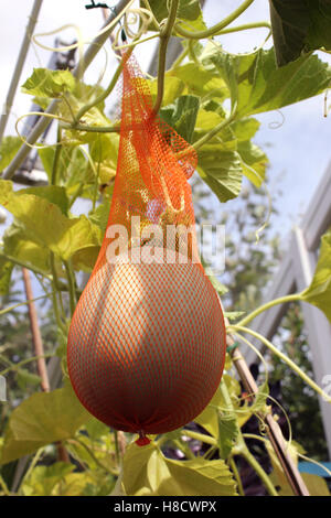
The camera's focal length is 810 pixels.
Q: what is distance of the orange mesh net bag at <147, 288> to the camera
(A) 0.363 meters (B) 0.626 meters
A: B
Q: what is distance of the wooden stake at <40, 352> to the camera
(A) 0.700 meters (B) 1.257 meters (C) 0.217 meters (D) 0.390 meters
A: B
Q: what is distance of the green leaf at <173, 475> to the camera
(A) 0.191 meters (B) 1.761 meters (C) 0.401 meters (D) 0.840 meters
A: D
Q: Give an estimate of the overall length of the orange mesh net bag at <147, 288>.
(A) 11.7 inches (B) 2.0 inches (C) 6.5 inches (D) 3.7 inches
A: A
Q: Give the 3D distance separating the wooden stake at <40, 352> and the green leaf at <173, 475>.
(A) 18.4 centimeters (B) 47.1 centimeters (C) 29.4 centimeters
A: B
